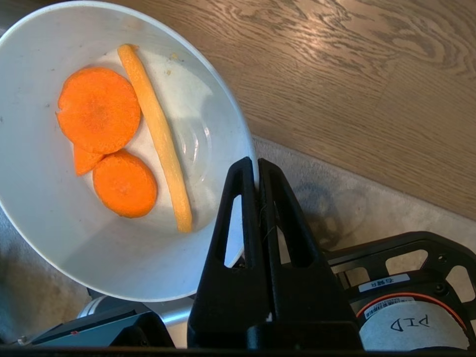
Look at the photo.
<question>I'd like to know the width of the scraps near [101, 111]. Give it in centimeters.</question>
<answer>Close to 4.0 centimeters.</answer>
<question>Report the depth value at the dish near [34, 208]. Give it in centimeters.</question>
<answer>It's 15.1 centimeters away.</answer>
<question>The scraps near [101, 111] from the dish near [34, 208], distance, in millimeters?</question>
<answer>approx 56 millimeters</answer>
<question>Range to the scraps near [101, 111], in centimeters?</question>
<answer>15.5 centimeters, roughly.</answer>
